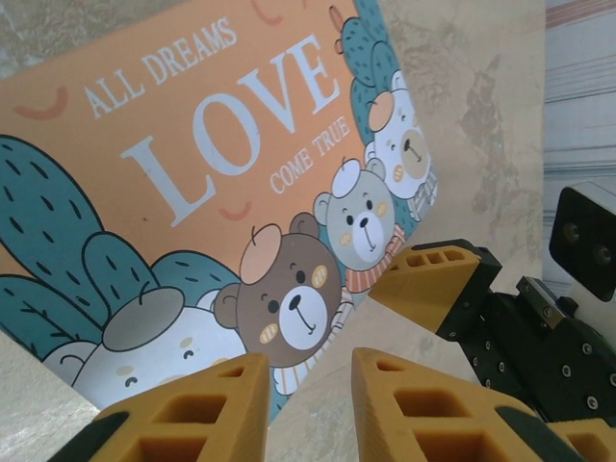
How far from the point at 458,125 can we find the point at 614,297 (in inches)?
9.53

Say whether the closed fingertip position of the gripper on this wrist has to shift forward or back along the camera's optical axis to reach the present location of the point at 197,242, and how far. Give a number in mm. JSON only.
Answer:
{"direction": "forward", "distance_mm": 20}

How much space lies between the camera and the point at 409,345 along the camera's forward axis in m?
0.330

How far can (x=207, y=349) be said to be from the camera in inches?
4.63

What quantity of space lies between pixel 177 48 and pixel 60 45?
0.252 feet

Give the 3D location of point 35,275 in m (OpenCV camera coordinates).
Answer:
(-0.063, 0.010, 0.087)

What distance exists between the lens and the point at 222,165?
0.384ft

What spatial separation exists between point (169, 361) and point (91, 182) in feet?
0.179

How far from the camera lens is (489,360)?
8.37 inches

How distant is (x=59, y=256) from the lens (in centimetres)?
9.0

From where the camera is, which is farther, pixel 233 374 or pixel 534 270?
pixel 534 270

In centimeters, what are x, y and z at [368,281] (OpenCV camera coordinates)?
(2.8, 2.3, 16.8)

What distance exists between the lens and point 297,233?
0.456 feet

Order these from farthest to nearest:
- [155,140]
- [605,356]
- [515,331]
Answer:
[515,331] → [605,356] → [155,140]

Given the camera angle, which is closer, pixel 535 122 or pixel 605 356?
pixel 605 356

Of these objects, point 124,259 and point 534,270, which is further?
point 534,270

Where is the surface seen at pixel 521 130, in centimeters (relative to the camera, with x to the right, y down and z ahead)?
(27.1, -12.6, 46.9)

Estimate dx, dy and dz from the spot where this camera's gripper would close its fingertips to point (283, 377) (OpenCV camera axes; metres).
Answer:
(-0.010, 0.020, 0.046)

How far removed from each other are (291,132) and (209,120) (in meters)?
0.032

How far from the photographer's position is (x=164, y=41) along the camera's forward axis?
10.3 cm

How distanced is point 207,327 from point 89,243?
0.043 meters

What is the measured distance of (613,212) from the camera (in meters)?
0.148

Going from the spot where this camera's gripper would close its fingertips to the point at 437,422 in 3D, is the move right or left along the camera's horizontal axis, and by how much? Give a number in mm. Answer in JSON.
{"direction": "right", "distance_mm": 19}

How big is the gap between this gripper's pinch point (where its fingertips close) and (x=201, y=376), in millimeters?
29

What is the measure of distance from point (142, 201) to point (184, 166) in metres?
0.016

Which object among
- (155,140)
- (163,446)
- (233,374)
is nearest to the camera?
(163,446)

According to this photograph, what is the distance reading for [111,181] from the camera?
97 mm
